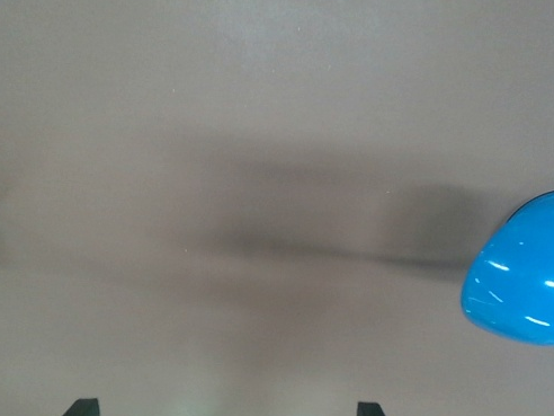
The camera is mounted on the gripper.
Getting the TCP in line with the blue lamp takes 19.6 cm to the right and 2.8 cm up.
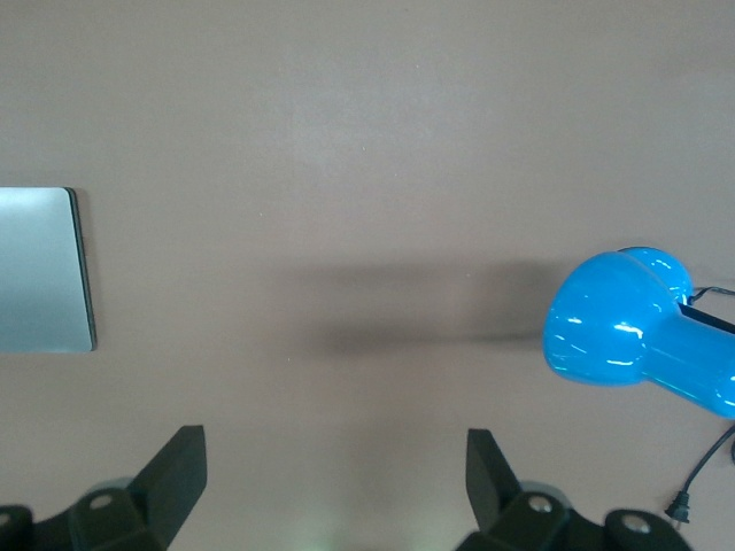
Getting the TCP in line with the blue lamp takes 19.5 cm to the right and 0.6 cm up.
